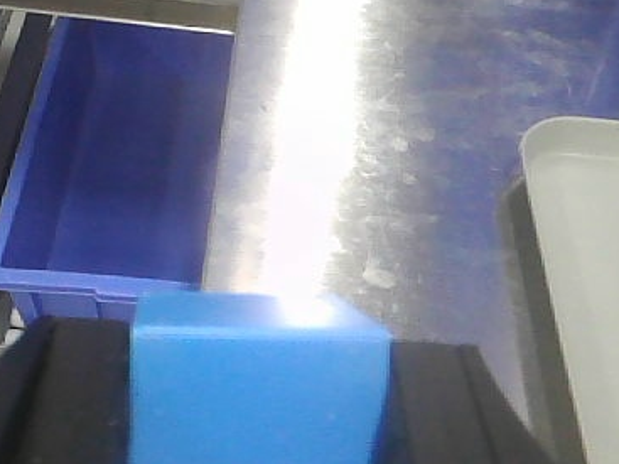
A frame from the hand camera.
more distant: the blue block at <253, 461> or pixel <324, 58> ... Pixel <324, 58>.
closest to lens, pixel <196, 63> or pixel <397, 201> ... Pixel <397, 201>.
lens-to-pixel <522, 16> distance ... 50.1 centimeters.
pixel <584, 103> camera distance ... 45.2 centimeters.
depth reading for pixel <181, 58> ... 120.1 centimeters.
